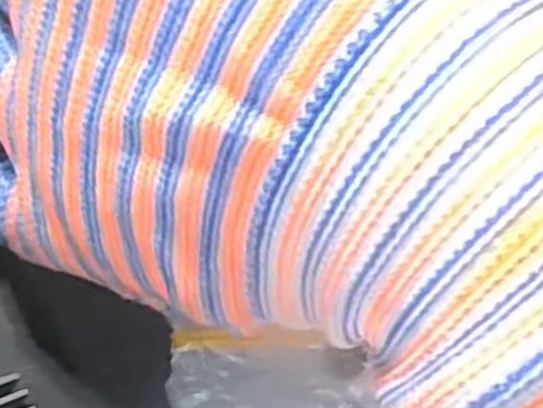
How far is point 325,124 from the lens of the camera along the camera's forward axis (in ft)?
0.375

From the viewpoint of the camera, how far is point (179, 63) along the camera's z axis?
0.387 ft

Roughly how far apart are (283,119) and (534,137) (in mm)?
33

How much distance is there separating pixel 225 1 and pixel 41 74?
0.125 ft

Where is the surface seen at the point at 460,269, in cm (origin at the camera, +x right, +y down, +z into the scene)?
(2.5, 0.9, 11.1)

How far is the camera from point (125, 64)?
0.122 metres

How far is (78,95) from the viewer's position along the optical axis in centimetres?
12.9

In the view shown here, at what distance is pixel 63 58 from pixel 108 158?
0.017 m

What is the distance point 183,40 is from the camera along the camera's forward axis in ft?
0.384

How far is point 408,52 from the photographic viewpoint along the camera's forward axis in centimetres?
11.0

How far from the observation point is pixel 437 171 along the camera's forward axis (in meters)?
0.110

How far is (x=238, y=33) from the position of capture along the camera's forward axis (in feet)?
0.374

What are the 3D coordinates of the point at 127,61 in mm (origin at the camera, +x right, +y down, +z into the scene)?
(-21, -21, 122)

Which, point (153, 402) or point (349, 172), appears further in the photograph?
point (153, 402)

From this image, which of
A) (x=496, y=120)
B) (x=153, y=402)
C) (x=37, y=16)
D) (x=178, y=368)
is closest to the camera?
(x=496, y=120)

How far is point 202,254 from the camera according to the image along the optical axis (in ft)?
0.432

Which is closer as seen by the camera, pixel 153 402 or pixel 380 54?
pixel 380 54

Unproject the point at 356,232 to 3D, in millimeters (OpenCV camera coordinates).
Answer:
(12, 4, 118)

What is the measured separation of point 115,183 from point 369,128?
4.3cm

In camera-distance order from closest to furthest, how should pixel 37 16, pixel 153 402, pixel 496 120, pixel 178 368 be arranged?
pixel 496 120
pixel 37 16
pixel 178 368
pixel 153 402

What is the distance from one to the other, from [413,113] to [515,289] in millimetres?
26

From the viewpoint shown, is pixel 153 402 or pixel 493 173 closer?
pixel 493 173
